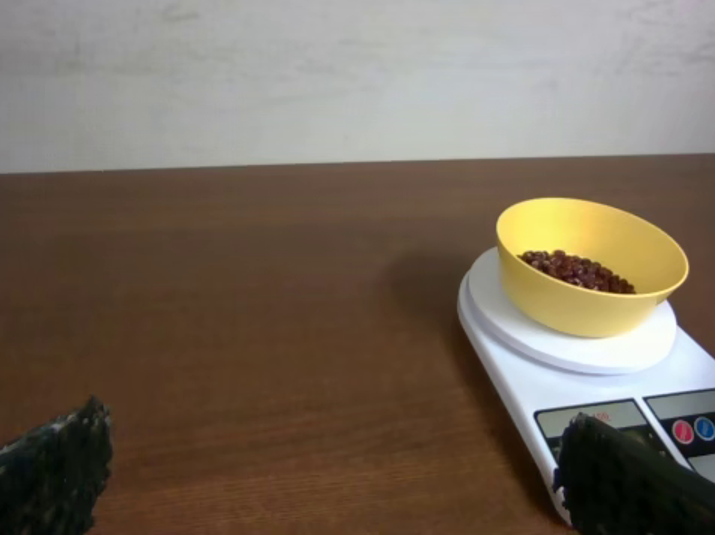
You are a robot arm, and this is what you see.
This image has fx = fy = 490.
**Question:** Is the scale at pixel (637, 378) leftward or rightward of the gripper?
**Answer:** Right!

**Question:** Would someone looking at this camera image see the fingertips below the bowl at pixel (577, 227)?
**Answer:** Yes.

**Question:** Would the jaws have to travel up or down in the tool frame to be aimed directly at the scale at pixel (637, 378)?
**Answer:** It's down.

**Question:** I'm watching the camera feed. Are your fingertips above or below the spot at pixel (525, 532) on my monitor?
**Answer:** The fingertips appear above the spot at pixel (525, 532) in the picture.

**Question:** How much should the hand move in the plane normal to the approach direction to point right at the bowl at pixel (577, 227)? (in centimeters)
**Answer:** Shift 17.9 centimeters right and 6.4 centimeters down.

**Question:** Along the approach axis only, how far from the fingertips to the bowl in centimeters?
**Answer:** 27.6 centimeters from the fingertips.

